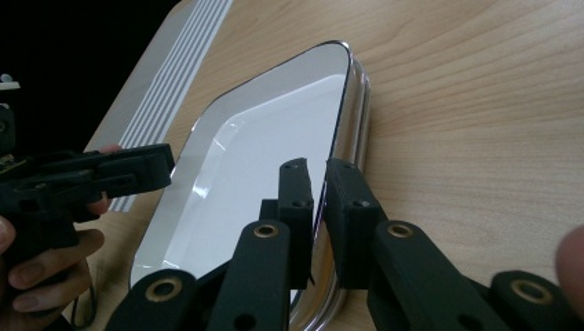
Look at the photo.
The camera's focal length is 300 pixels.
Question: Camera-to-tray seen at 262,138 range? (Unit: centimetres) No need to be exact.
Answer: 21

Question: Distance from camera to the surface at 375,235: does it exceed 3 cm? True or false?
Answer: true

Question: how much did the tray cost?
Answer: can't tell from a photo

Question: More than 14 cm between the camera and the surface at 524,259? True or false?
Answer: false

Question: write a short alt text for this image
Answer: Black gripper jaws close to the rim of an empty white tray on a wooden table, with another gripper held by hand on the left.

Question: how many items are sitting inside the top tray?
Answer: None, the top tray looks empty.

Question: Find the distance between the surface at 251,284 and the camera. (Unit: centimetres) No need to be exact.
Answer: 5

